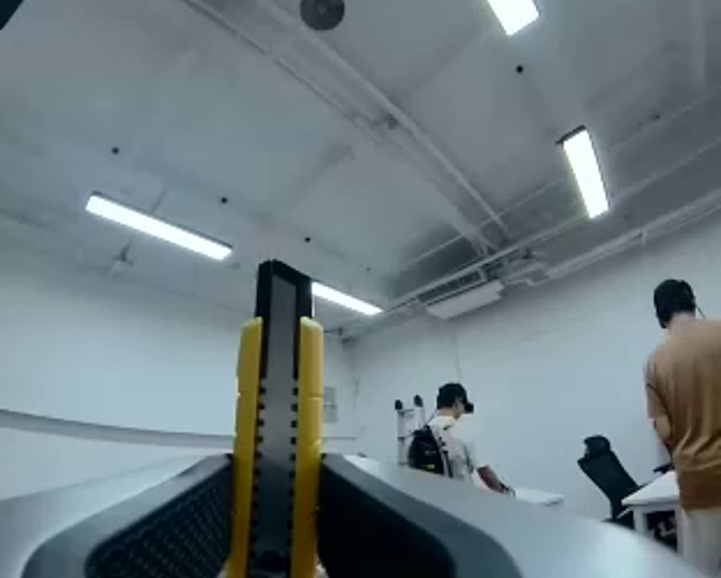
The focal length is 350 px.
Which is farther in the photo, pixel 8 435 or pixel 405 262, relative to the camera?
pixel 405 262

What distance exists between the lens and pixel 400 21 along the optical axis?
186.5cm

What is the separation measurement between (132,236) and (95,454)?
2.03m

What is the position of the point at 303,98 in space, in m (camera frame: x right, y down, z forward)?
(-0.327, -1.238, 2.071)

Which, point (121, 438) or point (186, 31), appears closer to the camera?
point (186, 31)

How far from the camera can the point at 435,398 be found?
4230 mm

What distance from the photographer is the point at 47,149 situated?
1821 mm

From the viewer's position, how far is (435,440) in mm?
1854

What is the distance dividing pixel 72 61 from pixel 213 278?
2513mm

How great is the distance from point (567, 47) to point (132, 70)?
297.5 cm

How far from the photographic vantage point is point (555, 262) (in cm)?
352.9

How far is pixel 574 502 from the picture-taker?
9.620 ft

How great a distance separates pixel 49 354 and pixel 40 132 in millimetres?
1852

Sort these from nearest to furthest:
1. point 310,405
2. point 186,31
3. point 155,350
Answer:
point 310,405
point 186,31
point 155,350

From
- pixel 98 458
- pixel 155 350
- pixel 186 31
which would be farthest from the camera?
pixel 155 350

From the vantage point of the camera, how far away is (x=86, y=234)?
2.61 meters

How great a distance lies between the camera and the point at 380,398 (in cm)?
471.5

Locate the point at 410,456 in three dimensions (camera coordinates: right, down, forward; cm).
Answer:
(30.6, 94.3, 190.3)

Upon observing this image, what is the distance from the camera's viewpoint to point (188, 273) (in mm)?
3392

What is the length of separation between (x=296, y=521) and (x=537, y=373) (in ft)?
13.24

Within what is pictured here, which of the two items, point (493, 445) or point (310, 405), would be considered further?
point (493, 445)

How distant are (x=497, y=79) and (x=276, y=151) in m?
1.74

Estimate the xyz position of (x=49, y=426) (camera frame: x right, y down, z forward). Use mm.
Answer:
(-2491, 1179, 2041)
